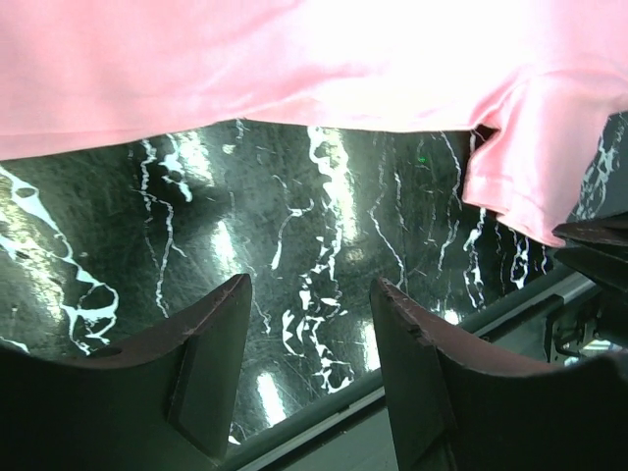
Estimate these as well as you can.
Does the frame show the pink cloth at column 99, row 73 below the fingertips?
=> No.
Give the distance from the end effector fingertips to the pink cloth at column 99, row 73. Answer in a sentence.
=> The Euclidean distance from the gripper fingertips to the pink cloth is 5.5 inches.
